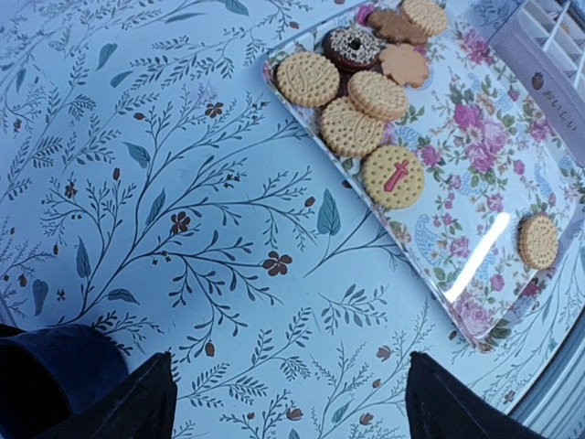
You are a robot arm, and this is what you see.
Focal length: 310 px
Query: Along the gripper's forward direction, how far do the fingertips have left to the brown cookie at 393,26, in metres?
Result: Measured along the approach axis, the fingertips are short of the brown cookie at 393,26 by 0.217 metres.
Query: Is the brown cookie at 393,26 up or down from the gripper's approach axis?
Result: For pointing at the brown cookie at 393,26, the required vertical shift in gripper coordinates is up.
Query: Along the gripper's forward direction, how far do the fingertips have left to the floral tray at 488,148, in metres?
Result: Measured along the approach axis, the fingertips are short of the floral tray at 488,148 by 0.171 metres.
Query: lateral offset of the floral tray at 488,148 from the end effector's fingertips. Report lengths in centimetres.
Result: The horizontal offset in the image from the tool tip to the floral tray at 488,148 is 17.3 centimetres to the right.
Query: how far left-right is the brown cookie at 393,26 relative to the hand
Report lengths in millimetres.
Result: Centering the tool tip on the brown cookie at 393,26 calls for a sideways translation of 90 millimetres to the right.
